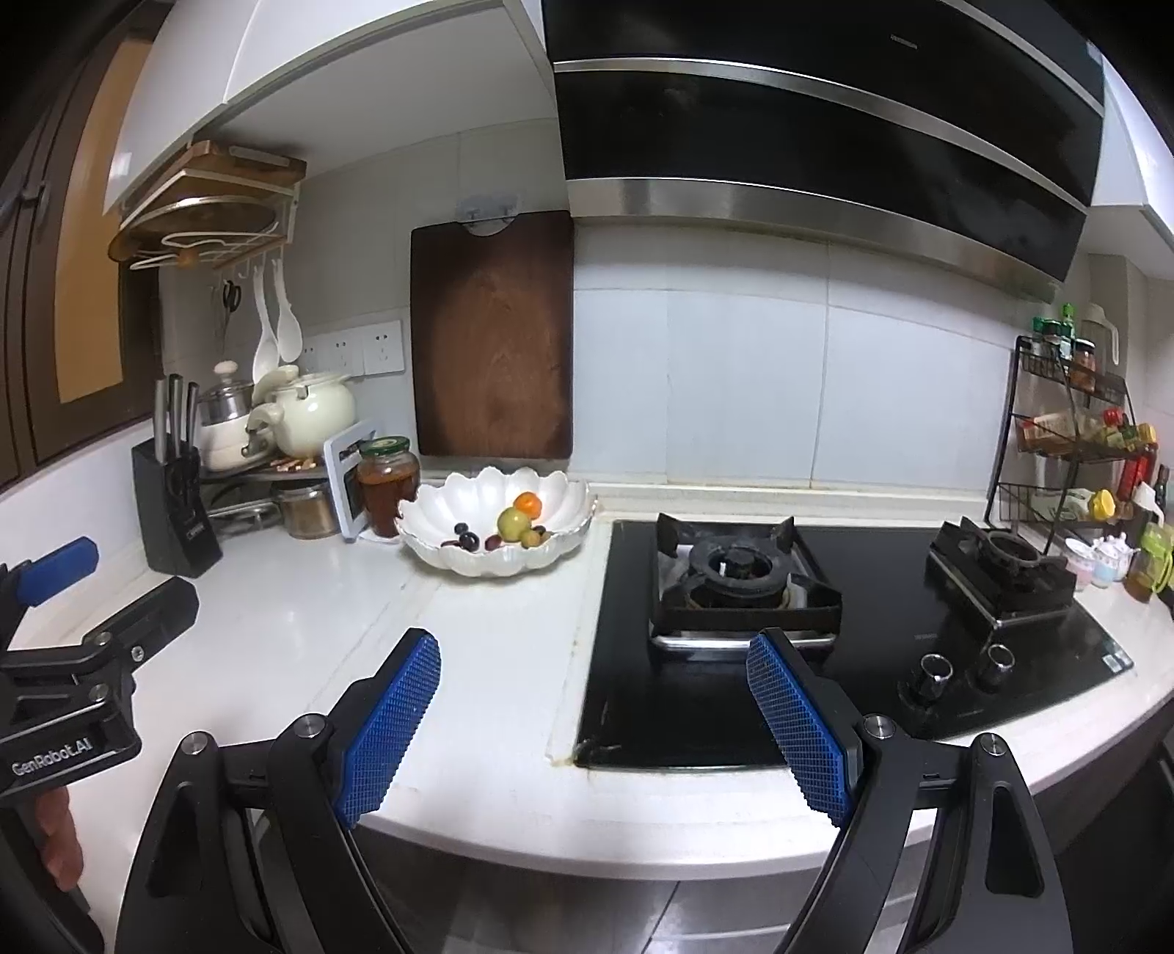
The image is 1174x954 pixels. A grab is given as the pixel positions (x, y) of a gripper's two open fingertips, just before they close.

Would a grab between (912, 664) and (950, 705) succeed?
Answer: Yes

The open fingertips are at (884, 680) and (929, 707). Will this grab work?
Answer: No

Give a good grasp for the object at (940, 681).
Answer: [[904, 674], [949, 699]]

